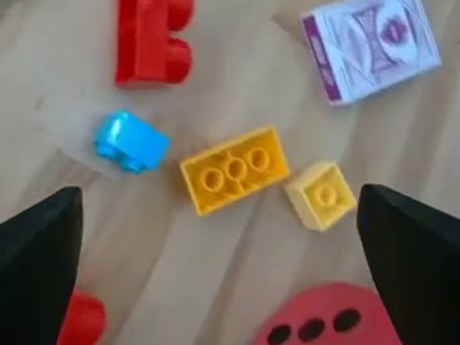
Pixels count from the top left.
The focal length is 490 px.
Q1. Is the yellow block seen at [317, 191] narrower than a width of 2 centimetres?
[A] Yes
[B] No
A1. B

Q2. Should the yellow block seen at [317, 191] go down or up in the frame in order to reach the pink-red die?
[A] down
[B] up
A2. A

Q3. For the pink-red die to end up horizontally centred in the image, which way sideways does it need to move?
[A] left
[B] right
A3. A

